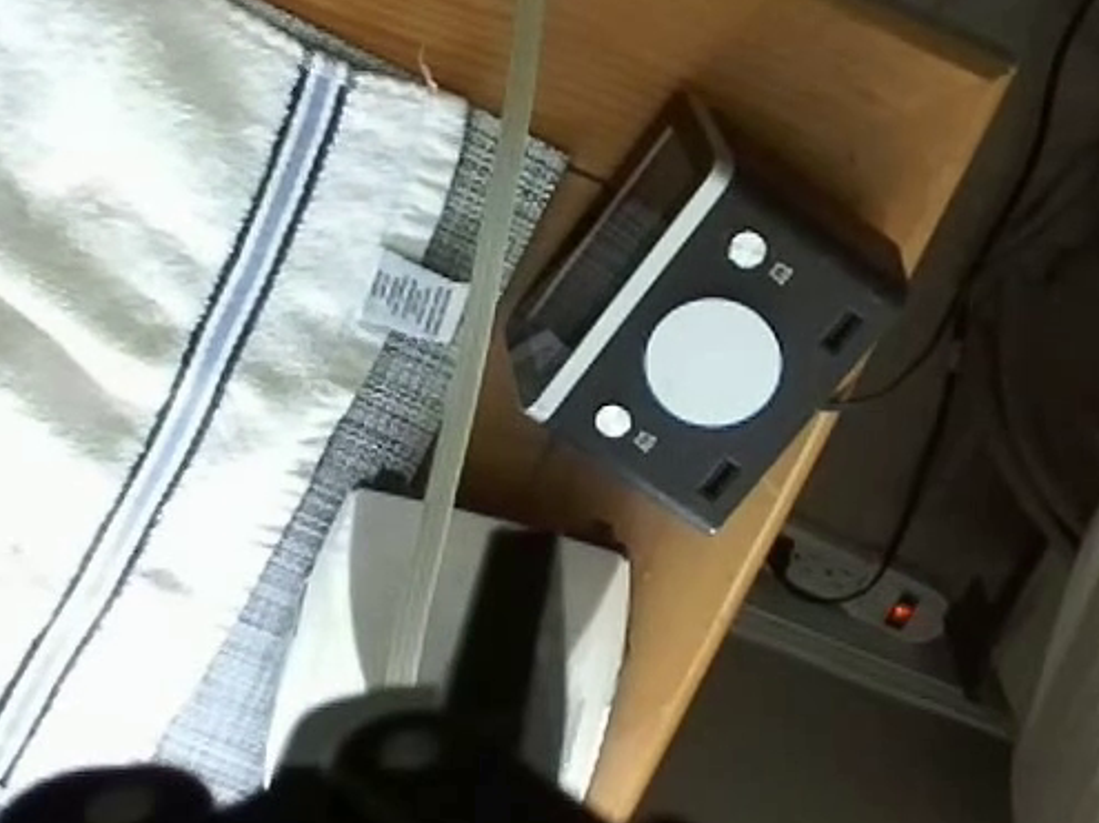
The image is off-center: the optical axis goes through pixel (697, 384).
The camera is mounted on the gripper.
> pos of the white disc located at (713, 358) relative to cam, x right, y down, z forward, in centimeters
[0.4, -0.9, 47.1]
